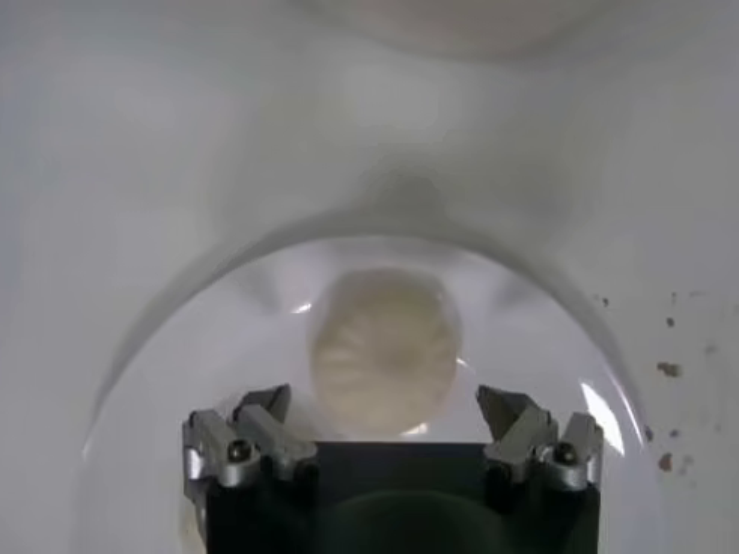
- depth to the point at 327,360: 10.8 inches
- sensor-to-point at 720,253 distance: 12.2 inches
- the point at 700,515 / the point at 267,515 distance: 11.5 inches
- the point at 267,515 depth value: 5.1 inches
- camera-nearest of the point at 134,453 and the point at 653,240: the point at 134,453
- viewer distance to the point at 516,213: 11.8 inches
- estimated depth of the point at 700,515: 11.7 inches
